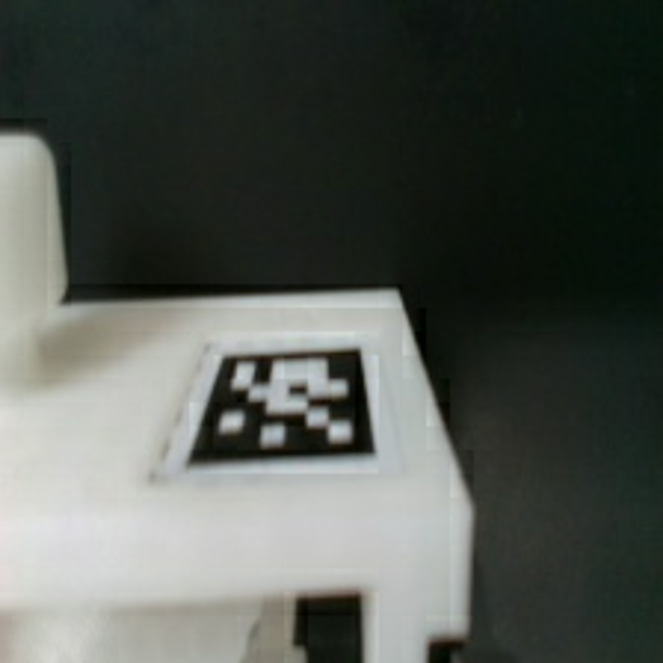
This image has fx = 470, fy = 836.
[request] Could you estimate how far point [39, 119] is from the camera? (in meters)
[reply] It's about 0.078 meters away.
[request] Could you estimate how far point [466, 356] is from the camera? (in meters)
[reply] It's about 0.086 meters away.
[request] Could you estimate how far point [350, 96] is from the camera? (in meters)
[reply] It's about 0.077 meters away.
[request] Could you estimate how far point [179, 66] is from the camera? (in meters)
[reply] It's about 0.076 meters away.
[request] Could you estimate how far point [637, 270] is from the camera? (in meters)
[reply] It's about 0.082 meters away.
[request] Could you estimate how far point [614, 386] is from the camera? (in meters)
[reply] It's about 0.087 meters away.
